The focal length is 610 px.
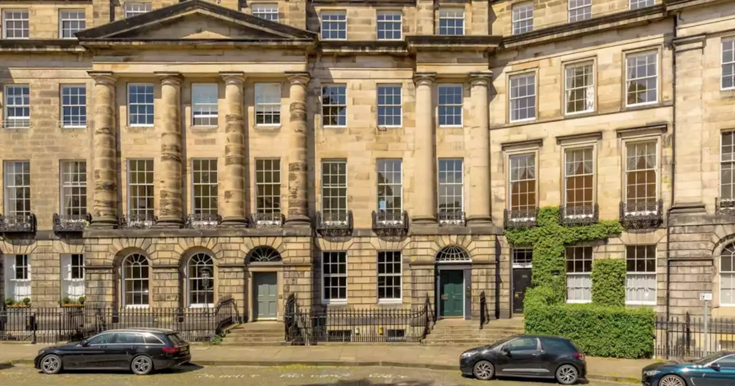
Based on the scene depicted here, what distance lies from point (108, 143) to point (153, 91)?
10.5ft

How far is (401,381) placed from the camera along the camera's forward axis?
18.8 m

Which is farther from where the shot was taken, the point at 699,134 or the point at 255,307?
the point at 255,307

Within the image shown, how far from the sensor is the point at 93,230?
2780 cm

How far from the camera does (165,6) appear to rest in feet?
92.8

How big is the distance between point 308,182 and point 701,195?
54.8ft

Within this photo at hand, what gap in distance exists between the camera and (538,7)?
28.4m

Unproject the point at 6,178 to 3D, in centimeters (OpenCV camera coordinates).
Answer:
(-1736, -70, 2930)

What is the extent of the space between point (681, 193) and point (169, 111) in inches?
876

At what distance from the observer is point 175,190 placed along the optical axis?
28.2 meters

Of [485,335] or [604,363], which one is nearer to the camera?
[604,363]

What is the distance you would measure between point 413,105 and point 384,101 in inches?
56.3

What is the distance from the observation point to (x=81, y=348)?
19250 millimetres

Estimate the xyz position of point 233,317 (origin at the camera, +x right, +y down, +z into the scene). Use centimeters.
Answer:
(-600, 562, 2739)

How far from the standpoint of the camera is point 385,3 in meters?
29.8

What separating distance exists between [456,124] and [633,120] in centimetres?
781

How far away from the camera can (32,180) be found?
29188mm

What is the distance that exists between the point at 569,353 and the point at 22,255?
25.3m

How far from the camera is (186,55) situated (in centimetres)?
2803

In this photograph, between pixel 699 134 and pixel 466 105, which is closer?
pixel 699 134

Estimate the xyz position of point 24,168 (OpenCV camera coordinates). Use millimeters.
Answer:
(-16539, -1178, 29406)
